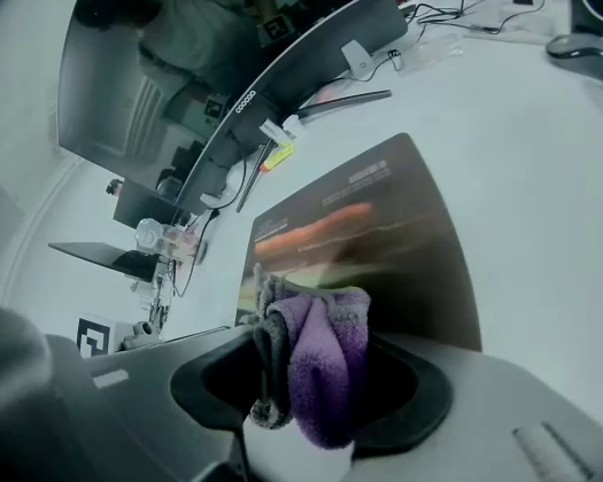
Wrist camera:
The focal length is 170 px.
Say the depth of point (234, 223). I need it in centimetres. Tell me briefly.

I'd estimate 35 centimetres.

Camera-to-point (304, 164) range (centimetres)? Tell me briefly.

That's 23 centimetres.

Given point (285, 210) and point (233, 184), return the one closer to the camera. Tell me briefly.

That's point (285, 210).

